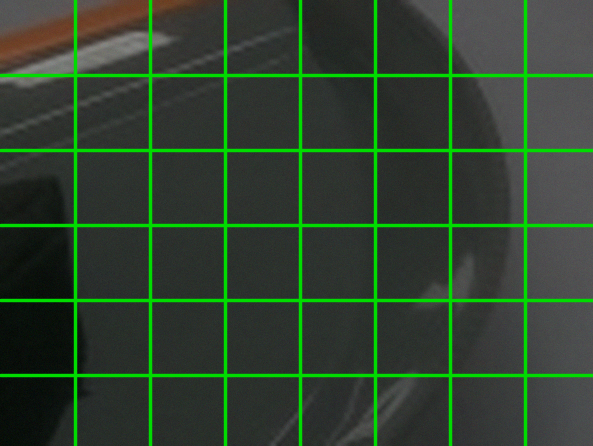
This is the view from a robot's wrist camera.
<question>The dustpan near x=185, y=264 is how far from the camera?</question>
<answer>Approximately 19.2 cm.</answer>
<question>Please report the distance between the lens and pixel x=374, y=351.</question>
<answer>Approximately 17.8 cm.</answer>
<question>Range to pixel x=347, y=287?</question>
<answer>Approximately 18.9 cm.</answer>
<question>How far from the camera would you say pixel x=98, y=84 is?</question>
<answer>Approximately 22.2 cm.</answer>
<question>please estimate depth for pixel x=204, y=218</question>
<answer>Approximately 19.9 cm.</answer>
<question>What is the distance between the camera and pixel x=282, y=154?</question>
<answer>Approximately 21.1 cm.</answer>
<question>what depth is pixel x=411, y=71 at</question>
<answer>Approximately 22.0 cm.</answer>
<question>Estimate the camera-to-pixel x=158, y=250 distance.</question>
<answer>Approximately 19.4 cm.</answer>
